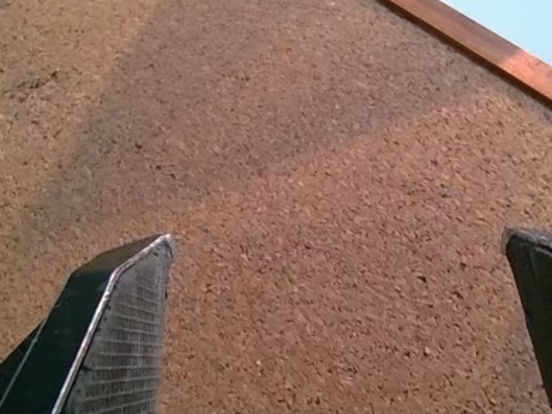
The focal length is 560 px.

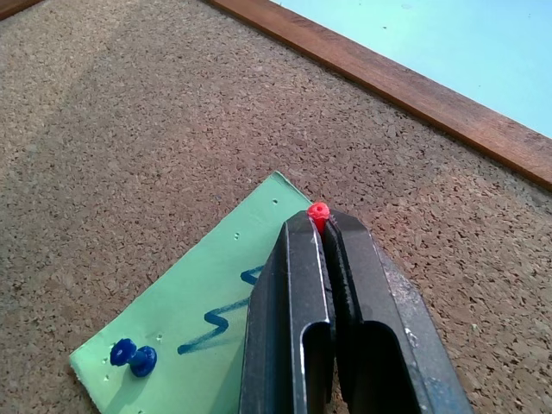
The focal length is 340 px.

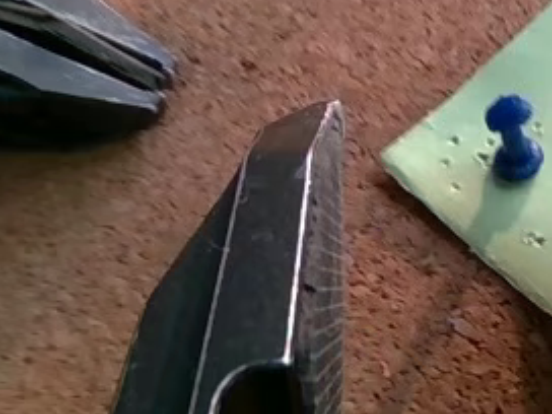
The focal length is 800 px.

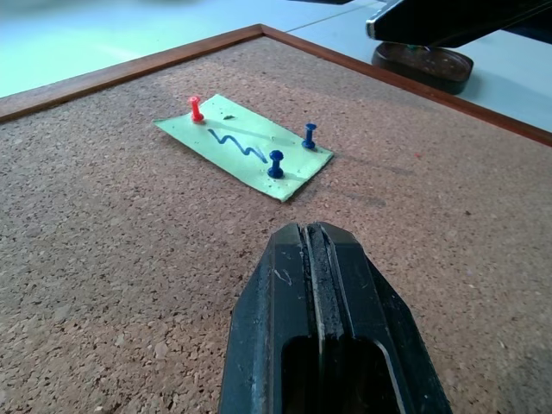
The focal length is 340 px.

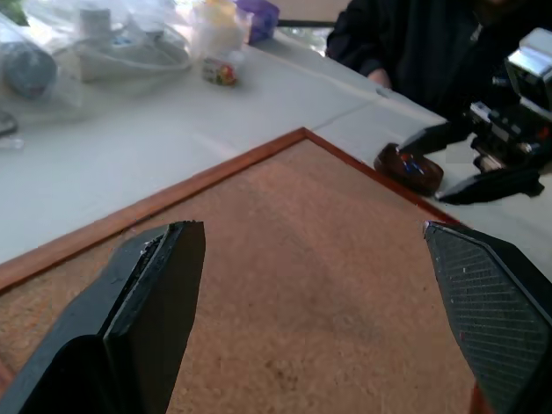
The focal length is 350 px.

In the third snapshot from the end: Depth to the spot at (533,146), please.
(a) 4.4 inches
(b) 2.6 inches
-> (a)
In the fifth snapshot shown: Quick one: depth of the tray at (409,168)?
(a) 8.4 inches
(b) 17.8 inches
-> (b)
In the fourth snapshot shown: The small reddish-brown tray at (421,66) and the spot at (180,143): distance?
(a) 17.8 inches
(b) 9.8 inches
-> (b)
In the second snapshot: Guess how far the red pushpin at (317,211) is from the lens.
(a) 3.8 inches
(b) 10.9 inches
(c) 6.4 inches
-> (a)
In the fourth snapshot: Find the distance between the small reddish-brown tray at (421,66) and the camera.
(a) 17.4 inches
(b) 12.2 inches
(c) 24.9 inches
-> (b)
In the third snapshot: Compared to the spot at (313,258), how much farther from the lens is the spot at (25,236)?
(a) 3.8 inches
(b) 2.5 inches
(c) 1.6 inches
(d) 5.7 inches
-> (b)
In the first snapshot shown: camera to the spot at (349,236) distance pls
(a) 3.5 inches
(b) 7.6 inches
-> (b)
